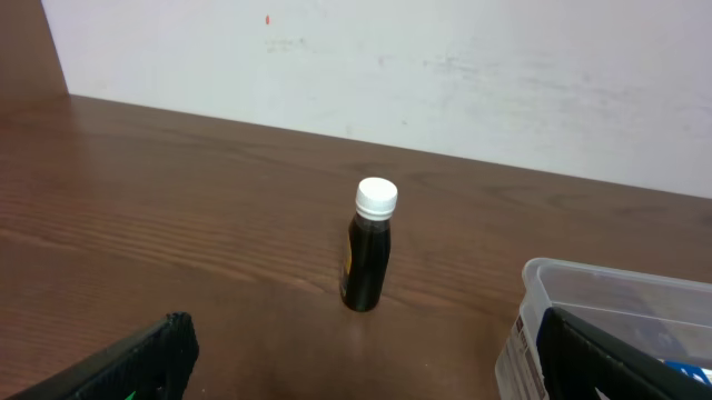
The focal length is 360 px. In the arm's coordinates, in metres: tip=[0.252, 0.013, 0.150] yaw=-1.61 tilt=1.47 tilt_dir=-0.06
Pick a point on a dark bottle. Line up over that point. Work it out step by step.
Dark bottle: at (369, 255)
Where the gripper would land: below the picture
Offset right in the picture ~ 0.025 m
Offset up in the picture ~ 0.150 m
Picture right, in the arm's axes = (cos(yaw), sin(yaw)) = (cos(-1.61), sin(-1.61)) = (-0.039, -0.999)
Picture up, in the arm's axes = (-sin(yaw), cos(yaw)) = (0.999, -0.039)
Move = offset right * picture right + offset up * picture up = 0.025 * (-0.039, -0.999) + 0.150 * (0.999, -0.039) = (0.149, -0.031) m
Target = tip + move = (0.252, 0.013) + (0.149, -0.031) = (0.401, -0.018) m
Length of the move = sqrt(0.149**2 + (-0.031)**2) = 0.152 m
Lined up before the move (within 0.02 m)? 0.152 >= 0.02, so no
